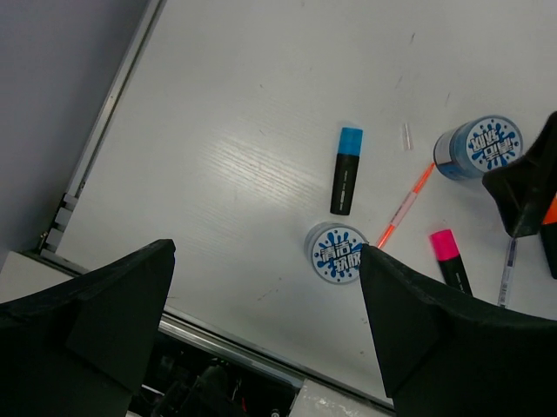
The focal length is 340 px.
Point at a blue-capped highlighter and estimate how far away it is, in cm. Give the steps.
Location: (351, 136)
Opposite edges: (339, 214), (352, 128)
Span in pixels = √((352 - 339)² + (214 - 128)²) = 87 px
True span ≈ 10.5 cm
Distance from the camera = focal length × true span / span in pixels = 340 × 10.5 / 87 = 41.0 cm
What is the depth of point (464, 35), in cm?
42.1
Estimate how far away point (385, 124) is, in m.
0.42
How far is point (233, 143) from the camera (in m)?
0.42
